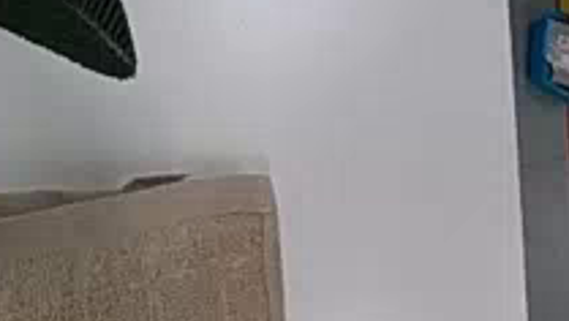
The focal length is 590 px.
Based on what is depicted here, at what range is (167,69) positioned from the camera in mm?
265

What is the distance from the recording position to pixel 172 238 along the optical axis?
256mm

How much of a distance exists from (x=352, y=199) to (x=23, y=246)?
16.4 cm

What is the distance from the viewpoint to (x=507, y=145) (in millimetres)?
399

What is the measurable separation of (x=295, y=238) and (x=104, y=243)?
0.096 meters

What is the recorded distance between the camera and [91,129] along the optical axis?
0.246 metres

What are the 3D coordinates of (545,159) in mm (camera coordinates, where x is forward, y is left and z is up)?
(1888, -874, 9)

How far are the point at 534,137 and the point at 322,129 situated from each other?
68.58 inches

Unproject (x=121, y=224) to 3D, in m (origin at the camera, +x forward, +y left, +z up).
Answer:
(0.241, 0.063, -0.026)

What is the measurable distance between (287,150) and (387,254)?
8.9cm

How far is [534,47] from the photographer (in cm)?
182.4

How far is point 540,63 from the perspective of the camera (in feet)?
5.927

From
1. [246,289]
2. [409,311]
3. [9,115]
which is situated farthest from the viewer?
[409,311]

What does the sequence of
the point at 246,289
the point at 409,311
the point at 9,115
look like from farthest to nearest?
the point at 409,311 → the point at 246,289 → the point at 9,115

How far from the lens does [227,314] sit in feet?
0.884

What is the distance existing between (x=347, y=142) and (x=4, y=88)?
0.530 feet

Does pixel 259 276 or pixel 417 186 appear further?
pixel 417 186

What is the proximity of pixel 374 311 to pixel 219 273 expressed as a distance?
10.4 cm

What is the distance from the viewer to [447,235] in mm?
362

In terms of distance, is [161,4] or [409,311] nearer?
[161,4]

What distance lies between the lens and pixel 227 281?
27.0 centimetres

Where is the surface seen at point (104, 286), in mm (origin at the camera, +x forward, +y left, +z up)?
(238, 69, -50)
